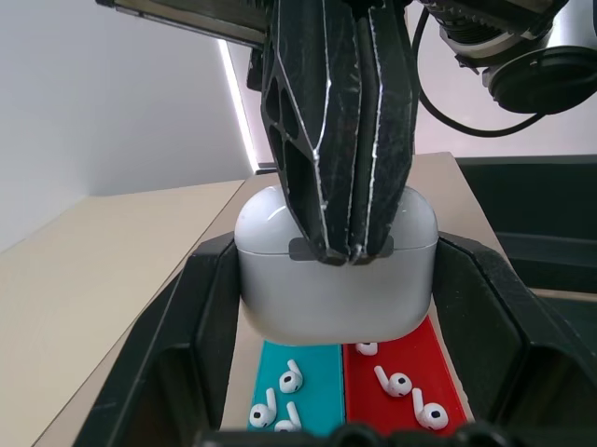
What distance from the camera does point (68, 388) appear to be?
337 millimetres

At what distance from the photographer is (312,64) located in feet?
0.219

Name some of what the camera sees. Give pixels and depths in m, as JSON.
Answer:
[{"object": "white case", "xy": [335, 279], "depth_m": 0.088}]

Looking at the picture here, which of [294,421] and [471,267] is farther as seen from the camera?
[294,421]

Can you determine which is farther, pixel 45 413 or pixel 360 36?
pixel 45 413

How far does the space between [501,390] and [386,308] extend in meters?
0.032

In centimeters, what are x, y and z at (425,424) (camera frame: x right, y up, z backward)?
(8.0, -12.6, -23.0)

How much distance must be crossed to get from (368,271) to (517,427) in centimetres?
4.1

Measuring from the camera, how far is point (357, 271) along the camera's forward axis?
3.45 inches

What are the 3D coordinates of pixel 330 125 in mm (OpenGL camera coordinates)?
(6, 18, -65)

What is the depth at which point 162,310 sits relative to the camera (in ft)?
0.216

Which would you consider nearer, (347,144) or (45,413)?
(347,144)

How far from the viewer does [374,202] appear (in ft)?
0.213

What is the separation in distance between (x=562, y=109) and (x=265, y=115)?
0.918 feet

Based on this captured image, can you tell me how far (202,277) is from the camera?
73 mm

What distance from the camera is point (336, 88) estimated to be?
2.61 inches

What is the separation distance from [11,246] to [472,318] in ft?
2.563

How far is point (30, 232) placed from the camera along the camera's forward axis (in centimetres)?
67.1
